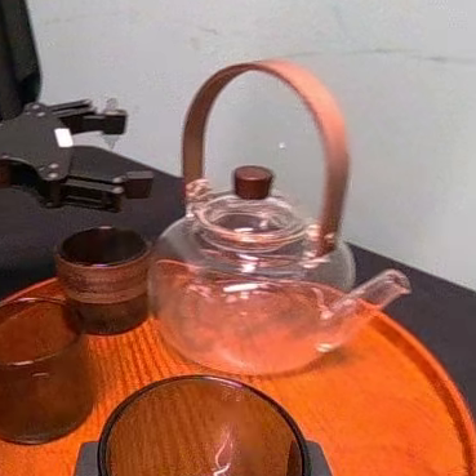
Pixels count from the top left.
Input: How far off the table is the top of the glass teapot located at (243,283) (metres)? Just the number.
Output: 0.169
